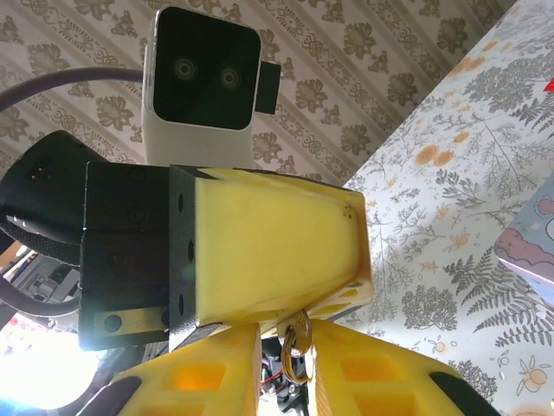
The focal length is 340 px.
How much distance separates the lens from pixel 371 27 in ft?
2.16

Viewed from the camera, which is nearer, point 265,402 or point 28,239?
point 28,239

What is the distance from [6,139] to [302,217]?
31.31 inches

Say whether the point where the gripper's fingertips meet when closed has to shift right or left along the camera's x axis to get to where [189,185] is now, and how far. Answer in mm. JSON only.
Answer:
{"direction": "left", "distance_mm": 24}

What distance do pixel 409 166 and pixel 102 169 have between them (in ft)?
1.66

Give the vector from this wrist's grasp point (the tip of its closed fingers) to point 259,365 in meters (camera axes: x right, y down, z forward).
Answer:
(-0.006, 0.003, -0.010)

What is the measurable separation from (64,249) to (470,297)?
0.34m

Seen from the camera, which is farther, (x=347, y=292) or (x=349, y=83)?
(x=349, y=83)

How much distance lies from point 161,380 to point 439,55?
0.80 metres

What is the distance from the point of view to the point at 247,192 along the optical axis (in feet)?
0.24

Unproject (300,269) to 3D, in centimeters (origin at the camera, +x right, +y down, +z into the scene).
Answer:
(0.4, 1.2, 6.8)

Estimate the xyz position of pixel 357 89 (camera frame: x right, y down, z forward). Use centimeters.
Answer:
(16.2, -24.4, 69.6)

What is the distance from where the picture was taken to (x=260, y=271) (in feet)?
0.23

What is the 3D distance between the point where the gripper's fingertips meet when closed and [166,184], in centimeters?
7.0

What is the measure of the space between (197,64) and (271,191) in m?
0.08

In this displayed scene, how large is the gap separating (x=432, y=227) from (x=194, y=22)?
1.252 ft

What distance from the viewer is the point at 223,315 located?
0.07 m

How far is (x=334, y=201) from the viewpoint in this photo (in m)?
0.07

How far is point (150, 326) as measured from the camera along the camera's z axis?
124 millimetres

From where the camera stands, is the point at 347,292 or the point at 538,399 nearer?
the point at 347,292

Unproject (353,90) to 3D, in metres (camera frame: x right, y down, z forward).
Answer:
(0.153, -0.242, 0.696)

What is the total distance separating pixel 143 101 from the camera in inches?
5.30

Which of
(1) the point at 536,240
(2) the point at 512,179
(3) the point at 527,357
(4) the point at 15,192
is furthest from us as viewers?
(2) the point at 512,179

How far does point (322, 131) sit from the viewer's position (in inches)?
28.25

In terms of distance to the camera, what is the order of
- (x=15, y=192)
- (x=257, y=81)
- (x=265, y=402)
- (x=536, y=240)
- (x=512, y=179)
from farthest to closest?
(x=265, y=402), (x=512, y=179), (x=536, y=240), (x=15, y=192), (x=257, y=81)

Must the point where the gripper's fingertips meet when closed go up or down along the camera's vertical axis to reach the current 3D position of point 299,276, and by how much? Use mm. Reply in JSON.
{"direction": "up", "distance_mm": 22}

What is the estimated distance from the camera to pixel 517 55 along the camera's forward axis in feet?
1.64
